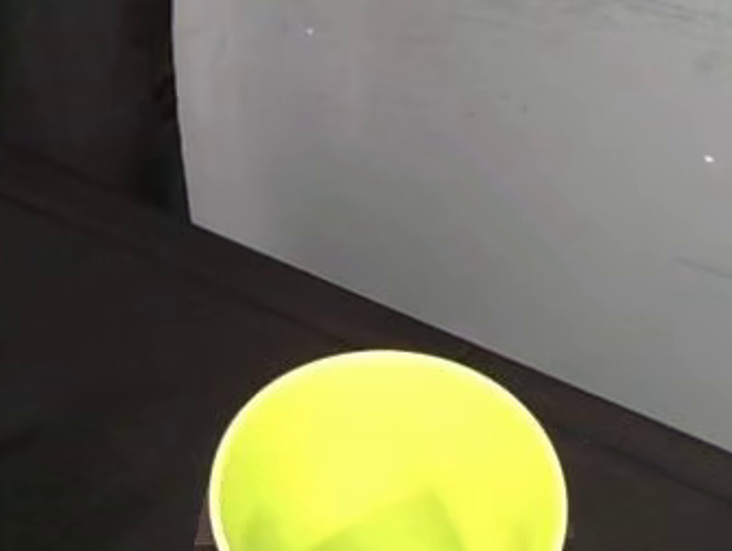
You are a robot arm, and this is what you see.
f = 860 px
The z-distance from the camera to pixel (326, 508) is 184 mm.
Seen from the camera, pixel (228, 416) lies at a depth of 453 mm.
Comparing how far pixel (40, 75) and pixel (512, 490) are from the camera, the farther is pixel (40, 75).
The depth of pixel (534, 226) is 769 mm.
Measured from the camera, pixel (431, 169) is 817 mm away.
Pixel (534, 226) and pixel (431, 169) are 114 mm apart.
